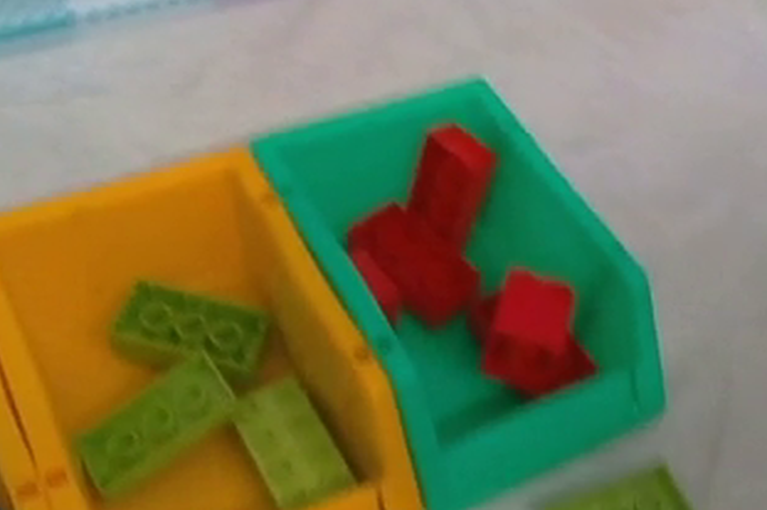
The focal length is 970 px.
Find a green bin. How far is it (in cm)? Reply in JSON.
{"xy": [519, 452], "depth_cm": 39.5}
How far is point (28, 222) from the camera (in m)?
0.380
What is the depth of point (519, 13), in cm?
63.9
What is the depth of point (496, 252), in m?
0.496
